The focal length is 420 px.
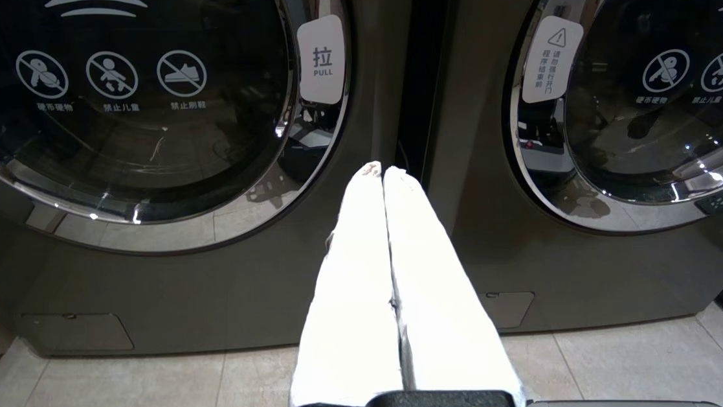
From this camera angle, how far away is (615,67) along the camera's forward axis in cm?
53.1

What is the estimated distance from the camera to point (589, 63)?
20.48 inches

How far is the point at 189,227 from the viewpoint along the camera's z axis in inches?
23.48

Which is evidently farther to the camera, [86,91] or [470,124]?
[470,124]

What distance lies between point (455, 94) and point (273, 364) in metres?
0.59

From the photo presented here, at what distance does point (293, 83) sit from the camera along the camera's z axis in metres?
0.50

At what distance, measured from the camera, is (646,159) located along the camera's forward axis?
62.8 centimetres

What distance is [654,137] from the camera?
0.60 m

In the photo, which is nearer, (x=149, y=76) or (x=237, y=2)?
(x=237, y=2)

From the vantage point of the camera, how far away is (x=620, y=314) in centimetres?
87.9

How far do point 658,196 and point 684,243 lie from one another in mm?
163

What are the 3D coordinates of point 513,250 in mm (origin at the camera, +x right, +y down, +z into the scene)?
(250, 76, 710)

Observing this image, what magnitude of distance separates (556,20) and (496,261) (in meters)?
0.39

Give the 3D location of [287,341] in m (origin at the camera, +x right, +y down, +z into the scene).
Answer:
(-0.144, 0.269, 0.822)

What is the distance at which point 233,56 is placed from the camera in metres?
0.47

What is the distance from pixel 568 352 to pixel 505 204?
16.77 inches

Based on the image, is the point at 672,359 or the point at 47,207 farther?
the point at 672,359

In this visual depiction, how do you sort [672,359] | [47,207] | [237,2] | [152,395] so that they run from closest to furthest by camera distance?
[237,2] < [47,207] < [152,395] < [672,359]

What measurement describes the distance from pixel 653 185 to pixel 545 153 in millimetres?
214

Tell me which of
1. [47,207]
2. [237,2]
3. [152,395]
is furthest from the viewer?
[152,395]

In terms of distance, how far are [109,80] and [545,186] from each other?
58.0 cm

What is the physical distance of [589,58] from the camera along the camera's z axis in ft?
1.69

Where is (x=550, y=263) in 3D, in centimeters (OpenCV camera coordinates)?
(32.3, 10.2, 73.9)
